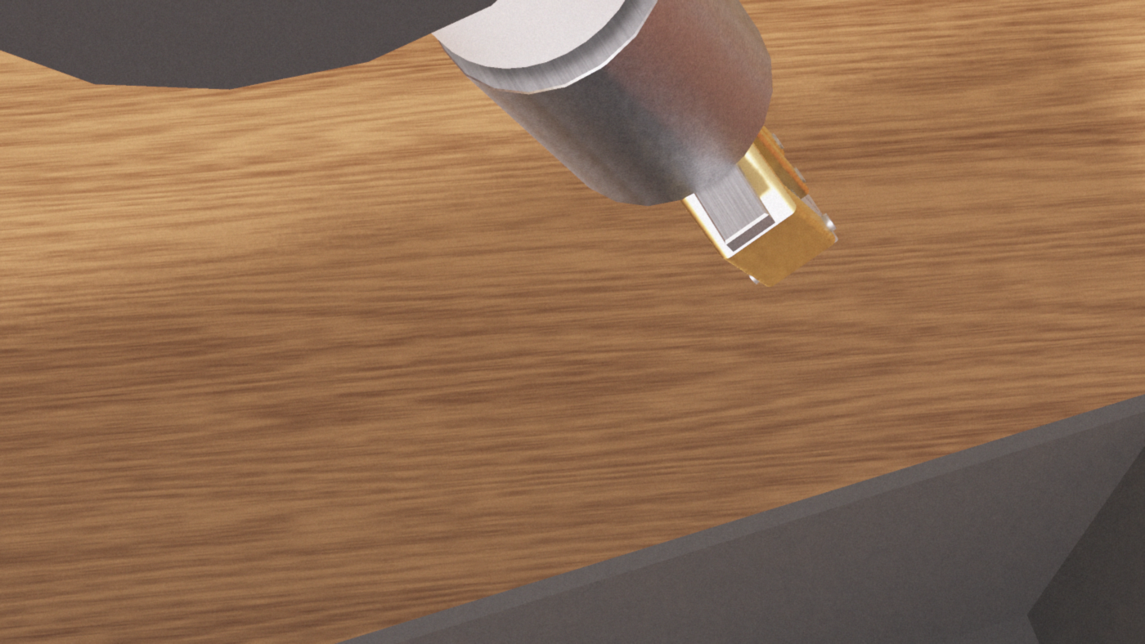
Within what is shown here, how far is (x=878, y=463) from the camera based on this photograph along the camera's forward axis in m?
0.757

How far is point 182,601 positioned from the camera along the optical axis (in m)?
0.730

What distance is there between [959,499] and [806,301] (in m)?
0.188

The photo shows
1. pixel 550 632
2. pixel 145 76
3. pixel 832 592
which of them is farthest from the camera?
pixel 832 592

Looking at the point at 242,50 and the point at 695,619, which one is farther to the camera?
the point at 695,619

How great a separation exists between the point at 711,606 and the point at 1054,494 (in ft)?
0.302

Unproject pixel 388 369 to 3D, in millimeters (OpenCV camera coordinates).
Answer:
(-57, 15, 763)

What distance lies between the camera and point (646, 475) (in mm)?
752

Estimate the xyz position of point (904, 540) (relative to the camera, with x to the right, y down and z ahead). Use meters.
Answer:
(0.083, 0.054, 0.615)

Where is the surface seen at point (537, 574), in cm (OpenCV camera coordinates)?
(-1.0, 7.6, 73.8)

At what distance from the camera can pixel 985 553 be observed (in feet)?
2.144

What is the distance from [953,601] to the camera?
68.9cm

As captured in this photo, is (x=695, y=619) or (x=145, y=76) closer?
(x=145, y=76)

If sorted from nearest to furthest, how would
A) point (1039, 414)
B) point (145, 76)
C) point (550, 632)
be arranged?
point (145, 76)
point (550, 632)
point (1039, 414)

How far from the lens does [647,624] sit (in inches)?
23.88

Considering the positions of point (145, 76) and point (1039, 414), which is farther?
point (1039, 414)

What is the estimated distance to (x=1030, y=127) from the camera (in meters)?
0.807

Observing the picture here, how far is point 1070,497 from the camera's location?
0.630 meters

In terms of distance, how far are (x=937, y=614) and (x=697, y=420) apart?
0.342 ft

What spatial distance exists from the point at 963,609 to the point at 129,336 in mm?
267

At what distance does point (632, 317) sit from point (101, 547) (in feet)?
0.582

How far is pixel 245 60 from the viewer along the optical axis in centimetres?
39.7

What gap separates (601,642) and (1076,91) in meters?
0.303
